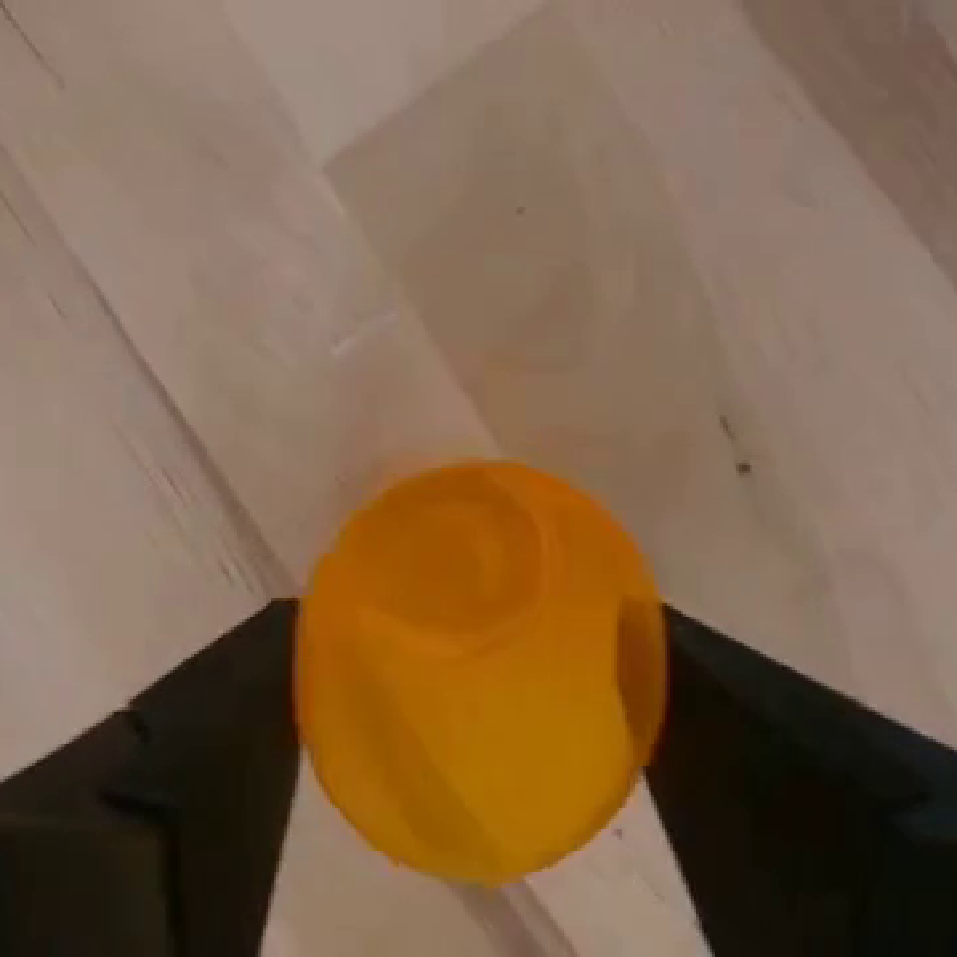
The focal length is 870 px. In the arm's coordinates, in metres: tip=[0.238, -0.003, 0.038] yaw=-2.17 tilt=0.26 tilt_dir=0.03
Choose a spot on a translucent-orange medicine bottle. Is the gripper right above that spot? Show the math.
Translucent-orange medicine bottle: at (479, 665)
Where the gripper would land: (472, 630)
Gap right in the image ≈ 0.002 m
Gap up in the image ≈ 0.002 m
Image right, in the arm's axes = (cos(yaw), sin(yaw)) = (cos(-2.17), sin(-2.17)) = (-0.564, -0.826)
Image up, in the arm's axes = (-sin(yaw), cos(yaw)) = (0.826, -0.564)
Move = gap right * image right + gap up * image up = 0.002 * (-0.564, -0.826) + 0.002 * (0.826, -0.564) = (0.001, -0.003) m
New position = tip + move = (0.238, -0.003) + (0.001, -0.003) = (0.239, -0.006) m
Distance to move = sqrt(0.001^2 + (-0.003)^2) = 0.003 m
Lined up (within 0.02 m)? 0.003 < 0.02, so yes
